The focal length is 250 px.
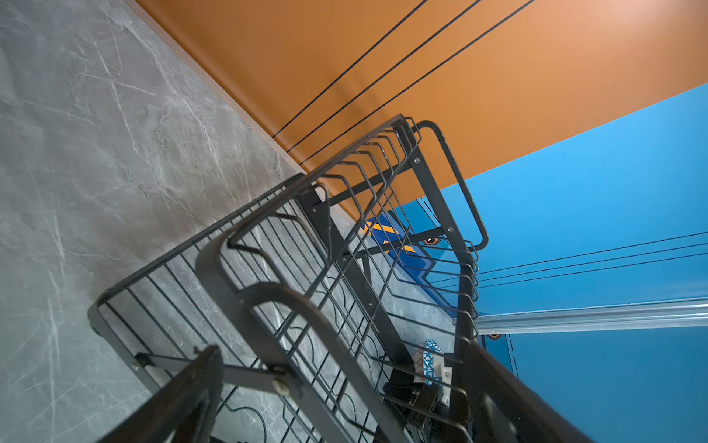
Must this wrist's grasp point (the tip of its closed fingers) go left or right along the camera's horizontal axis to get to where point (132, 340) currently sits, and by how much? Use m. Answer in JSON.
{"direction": "left", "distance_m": 0.206}

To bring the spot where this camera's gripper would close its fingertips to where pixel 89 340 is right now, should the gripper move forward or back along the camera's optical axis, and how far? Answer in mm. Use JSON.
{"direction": "forward", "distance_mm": 127}

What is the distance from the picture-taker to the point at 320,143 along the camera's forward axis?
47.9cm

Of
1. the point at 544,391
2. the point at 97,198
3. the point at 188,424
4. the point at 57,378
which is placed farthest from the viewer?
the point at 544,391

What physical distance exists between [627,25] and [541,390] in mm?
805

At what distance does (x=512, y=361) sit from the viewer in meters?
0.767

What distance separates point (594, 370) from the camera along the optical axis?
0.652 m

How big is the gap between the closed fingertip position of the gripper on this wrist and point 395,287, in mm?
575

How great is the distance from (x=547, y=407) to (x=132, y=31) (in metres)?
0.505

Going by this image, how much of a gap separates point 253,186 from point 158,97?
0.160 meters

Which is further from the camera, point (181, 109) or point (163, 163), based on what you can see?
point (181, 109)

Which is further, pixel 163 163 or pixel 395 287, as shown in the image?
pixel 395 287

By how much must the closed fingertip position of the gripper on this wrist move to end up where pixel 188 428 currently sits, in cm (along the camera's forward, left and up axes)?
(-1.8, 4.7, -1.0)

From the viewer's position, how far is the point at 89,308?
216 mm

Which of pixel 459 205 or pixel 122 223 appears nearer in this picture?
pixel 122 223

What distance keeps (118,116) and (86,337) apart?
0.732ft

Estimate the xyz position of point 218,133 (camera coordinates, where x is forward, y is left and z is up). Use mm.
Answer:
(380, 193, 120)

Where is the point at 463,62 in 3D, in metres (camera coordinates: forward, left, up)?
(0.338, -0.162, 0.197)

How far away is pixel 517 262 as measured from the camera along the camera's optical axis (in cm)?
62.0

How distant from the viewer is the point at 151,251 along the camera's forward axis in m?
0.274

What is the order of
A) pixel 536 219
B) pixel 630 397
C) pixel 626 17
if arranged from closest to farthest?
pixel 626 17 → pixel 536 219 → pixel 630 397

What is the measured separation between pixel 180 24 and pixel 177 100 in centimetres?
12.3

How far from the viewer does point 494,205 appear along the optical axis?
506 mm

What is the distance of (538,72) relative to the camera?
1.084 feet

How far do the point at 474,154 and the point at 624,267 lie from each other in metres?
0.473

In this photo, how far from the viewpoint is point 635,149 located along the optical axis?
0.375 metres

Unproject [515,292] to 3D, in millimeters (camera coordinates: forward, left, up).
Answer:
(722, -497, -206)
